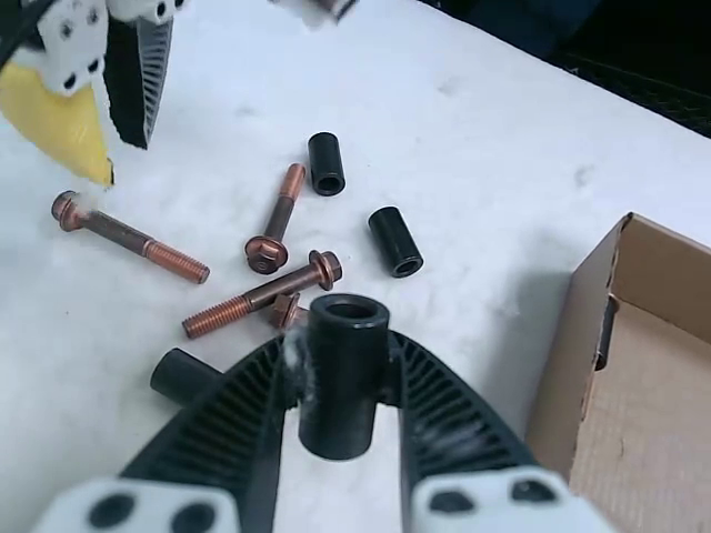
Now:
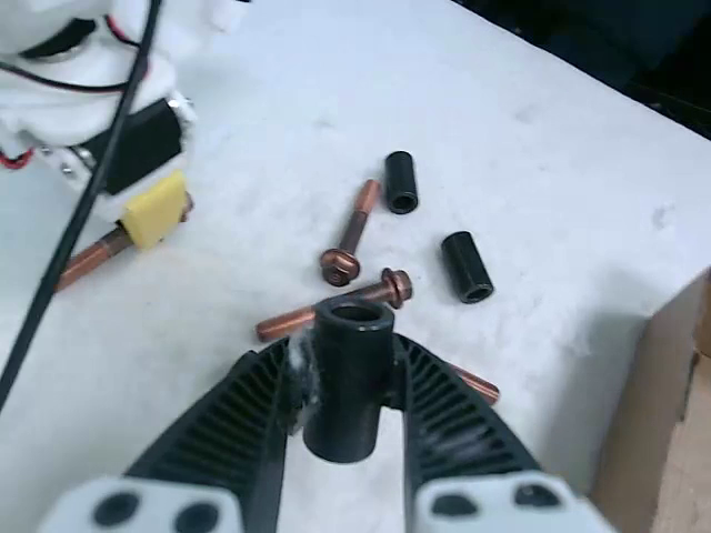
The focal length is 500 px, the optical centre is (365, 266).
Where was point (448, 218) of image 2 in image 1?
[375, 195]
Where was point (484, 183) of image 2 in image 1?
[410, 159]
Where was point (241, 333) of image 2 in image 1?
[168, 331]
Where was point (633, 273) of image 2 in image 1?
[558, 233]
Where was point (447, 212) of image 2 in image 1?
[373, 190]
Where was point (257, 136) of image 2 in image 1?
[173, 128]
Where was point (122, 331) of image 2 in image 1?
[41, 340]
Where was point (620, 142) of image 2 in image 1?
[541, 108]
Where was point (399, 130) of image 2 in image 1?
[322, 112]
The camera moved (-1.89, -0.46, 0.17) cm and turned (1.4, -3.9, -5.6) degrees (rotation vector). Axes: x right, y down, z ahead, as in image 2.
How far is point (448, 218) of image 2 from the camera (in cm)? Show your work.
Match in image 1: (375, 195)
Lens distortion: small
Corrected for the turn = (375, 195) rotated by (-1.4, 3.9, 5.6) degrees = (415, 210)
Parallax in x = 415 − 448 = -33 px
Pixels from centre = 415 − 365 = 50 px
Depth = (focal length × move right − pixels from centre × move ahead) / parallax = (500 × (-1.89) − 50 × 0.17) / (-33) = (-945 − 8.5) / (-33) = -953.5 / (-33) = 28.9 cm
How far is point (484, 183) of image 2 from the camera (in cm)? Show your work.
Match in image 1: (410, 159)
Lens distortion: small
Corrected for the turn = (410, 159) rotated by (-1.4, 3.9, 5.6) degrees = (454, 177)
Parallax in x = 454 − 484 = -30 px
Pixels from centre = 454 − 365 = 89 px
Depth = (focal length × move right − pixels from centre × move ahead) / parallax = (500 × (-1.89) − 89 × 0.17) / (-30) = (-945 − 15.13) / (-30) = -960.13 / (-30) = 32.0 cm
